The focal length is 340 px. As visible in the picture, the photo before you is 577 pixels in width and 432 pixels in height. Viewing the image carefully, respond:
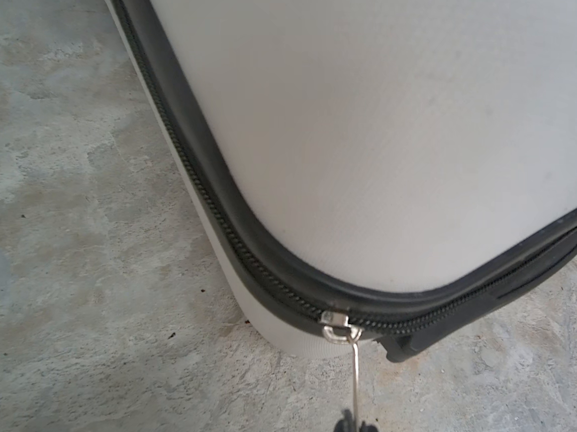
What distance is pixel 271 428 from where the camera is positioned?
17.0cm

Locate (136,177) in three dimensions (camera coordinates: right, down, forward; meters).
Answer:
(-0.095, -0.022, 0.244)

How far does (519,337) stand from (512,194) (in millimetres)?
211

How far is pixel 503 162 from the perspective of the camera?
0.056m

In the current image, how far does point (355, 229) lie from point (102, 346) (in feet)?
0.554

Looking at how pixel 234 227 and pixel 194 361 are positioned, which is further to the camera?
pixel 194 361

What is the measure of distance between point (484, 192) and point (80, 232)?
222 millimetres

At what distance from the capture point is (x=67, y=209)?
0.227m

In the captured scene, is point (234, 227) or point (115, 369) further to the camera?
point (115, 369)

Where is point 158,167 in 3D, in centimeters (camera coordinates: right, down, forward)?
(-8.4, -2.9, 25.1)

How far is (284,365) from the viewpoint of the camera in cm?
18.7

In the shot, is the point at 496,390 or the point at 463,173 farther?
the point at 496,390

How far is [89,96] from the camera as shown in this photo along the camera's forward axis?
278 millimetres

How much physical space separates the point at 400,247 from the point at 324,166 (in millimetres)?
24

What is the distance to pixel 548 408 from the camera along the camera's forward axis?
187 mm

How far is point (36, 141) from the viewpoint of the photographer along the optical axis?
0.821ft

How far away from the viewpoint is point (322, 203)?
6.7 centimetres
